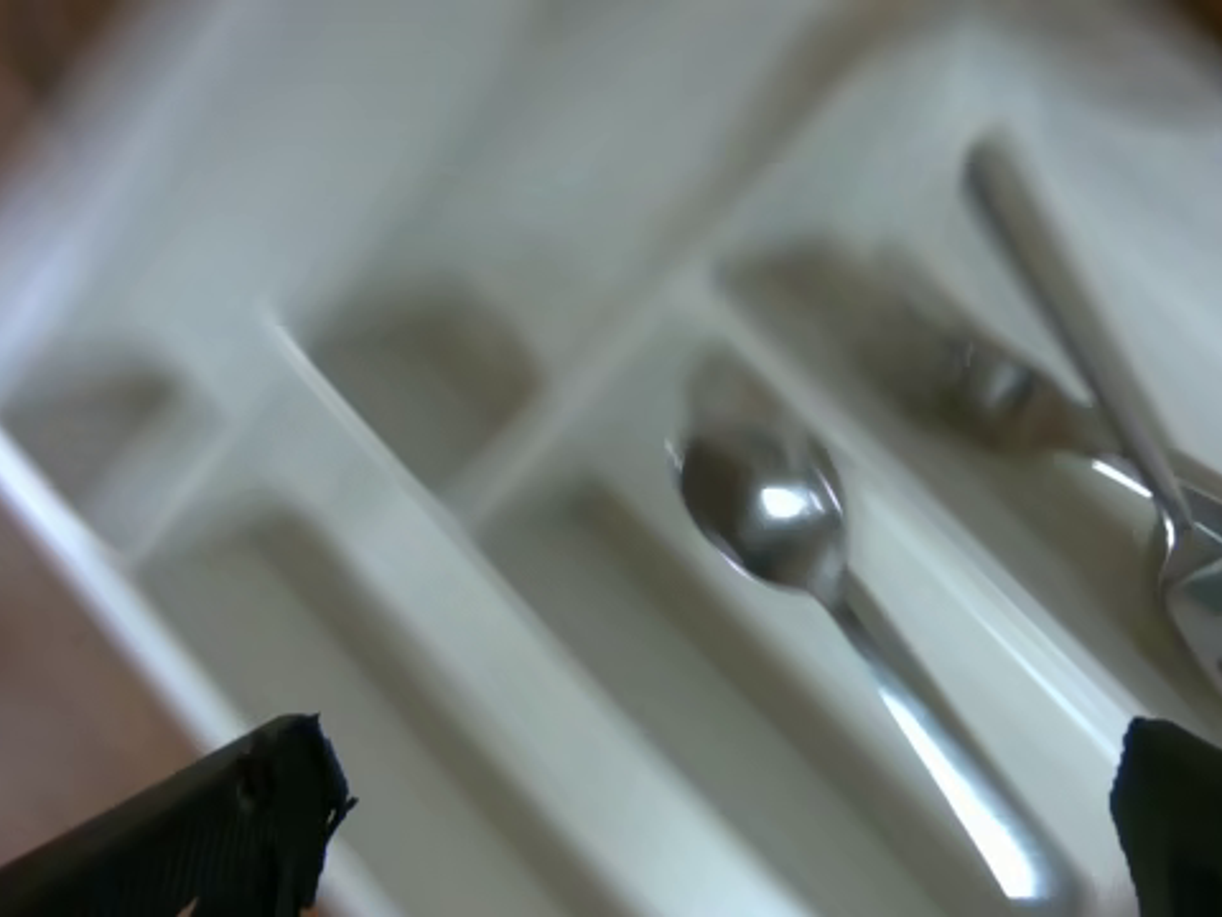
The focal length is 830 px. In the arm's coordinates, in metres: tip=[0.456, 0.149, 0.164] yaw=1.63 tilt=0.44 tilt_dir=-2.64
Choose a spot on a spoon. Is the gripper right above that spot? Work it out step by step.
Spoon: pixel (762, 497)
Going straight down, the gripper lands at: (822, 559)
Offset right in the picture ≈ -0.017 m
Offset up in the picture ≈ 0.018 m
Picture right, in the arm's axes = (cos(yaw), sin(yaw)) = (cos(1.63), sin(1.63)) = (-0.059, 0.998)
Picture up, in the arm's axes = (-sin(yaw), cos(yaw)) = (-0.998, -0.059)
Move = offset right * picture right + offset up * picture up = -0.017 * (-0.059, 0.998) + 0.018 * (-0.998, -0.059) = (-0.017, -0.018) m
Goal = tip + move = (0.456, 0.149) + (-0.017, -0.018) = (0.439, 0.131) m
Distance to move = sqrt((-0.017)^2 + (-0.018)^2) = 0.025 m
Lined up (within 0.02 m)? 0.025 >= 0.02, so no
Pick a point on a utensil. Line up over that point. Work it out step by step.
Utensil: pixel (1220, 612)
Going straight down, the gripper lands at: (822, 559)
Offset right in the picture ≈ 0.108 m
Offset up in the picture ≈ -0.011 m
Picture right, in the arm's axes = (cos(yaw), sin(yaw)) = (cos(1.63), sin(1.63)) = (-0.059, 0.998)
Picture up, in the arm's axes = (-sin(yaw), cos(yaw)) = (-0.998, -0.059)
Move = offset right * picture right + offset up * picture up = 0.108 * (-0.059, 0.998) + (-0.011) * (-0.998, -0.059) = (0.005, 0.108) m
Goal = tip + move = (0.456, 0.149) + (0.005, 0.108) = (0.461, 0.257) m
Distance to move = sqrt(0.005^2 + 0.108^2) = 0.108 m
Lined up to begin with (within 0.02 m)? 0.108 >= 0.02, so no
